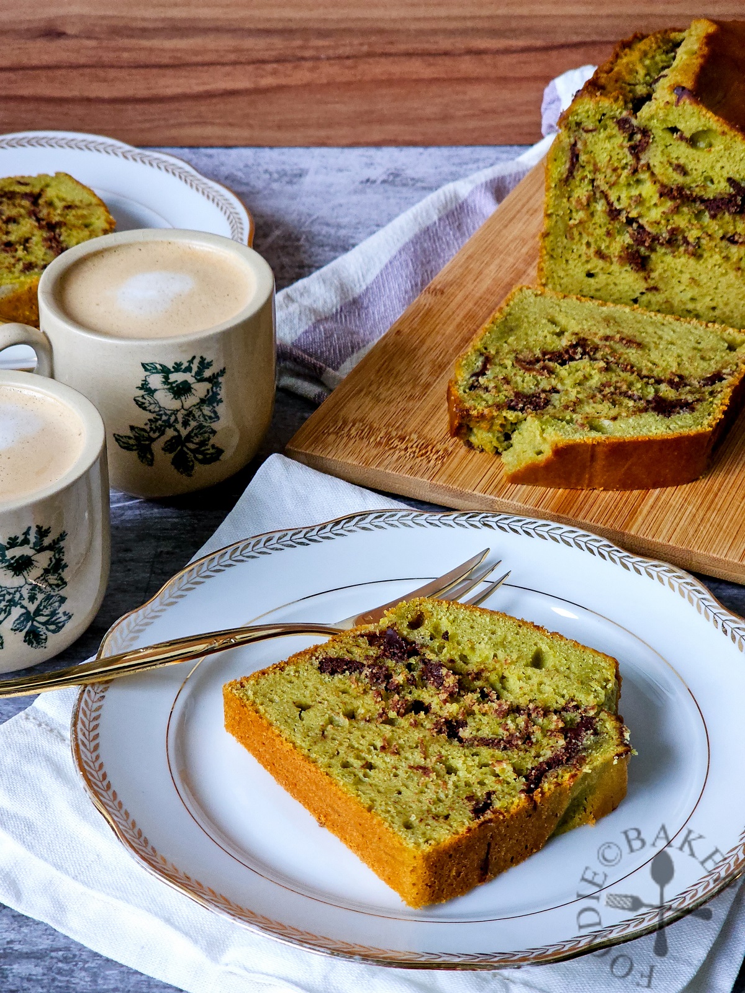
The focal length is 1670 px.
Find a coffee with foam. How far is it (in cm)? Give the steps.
Pixel: (155, 289)
Endpoints: (56, 295), (252, 285)
Span in pixels = sqrt((252 - 56)^2 + (295 - 285)^2) = 196 px
Actual span ≈ 6.2 cm
Depth = focal length * actual span / span in pixels = 1670 * 6.2 / 196 = 52.8 cm
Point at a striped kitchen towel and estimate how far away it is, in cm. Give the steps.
Pixel: (393, 265)
Endpoints: (280, 375), (593, 69)
Span in pixels = sqrt((593 - 280)^2 + (375 - 69)^2) = 438 px
Actual span ≈ 17.7 cm
Depth = focal length * actual span / span in pixels = 1670 * 17.7 / 438 = 67.5 cm
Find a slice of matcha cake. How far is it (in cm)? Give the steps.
Pixel: (441, 742)
Endpoints: (226, 727), (629, 751)
Span in pixels = sqrt((629 - 226)^2 + (751 - 727)^2) = 404 px
Actual span ≈ 10.6 cm
Depth = focal length * actual span / span in pixels = 1670 * 10.6 / 404 = 43.8 cm
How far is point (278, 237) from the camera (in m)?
0.720
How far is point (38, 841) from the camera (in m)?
0.433
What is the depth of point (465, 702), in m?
0.445
